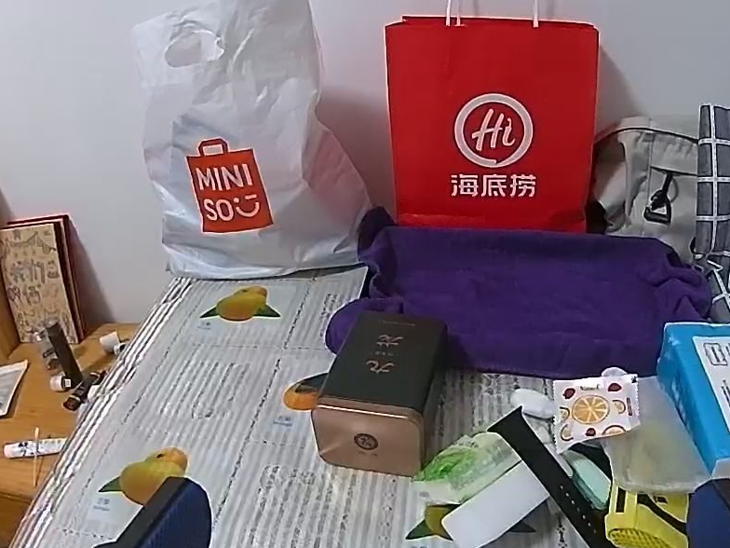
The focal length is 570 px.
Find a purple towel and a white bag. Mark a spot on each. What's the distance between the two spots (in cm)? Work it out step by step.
Purple towel: at (550, 305), depth ≈ 59.3 cm
White bag: at (261, 191), depth ≈ 54.9 cm
Offset in the image plane ≈ 31.8 cm
Depth offset = 59.3 − 54.9 = 4.4 cm
Total distance = √(offset in the image plane² + depth offset²) = √(31.8² + 4.4²) = 32.1 cm
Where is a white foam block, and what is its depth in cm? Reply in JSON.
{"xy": [504, 502], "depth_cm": 35.2}
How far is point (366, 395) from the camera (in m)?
0.40
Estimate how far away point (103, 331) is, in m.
0.85
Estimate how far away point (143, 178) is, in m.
0.74
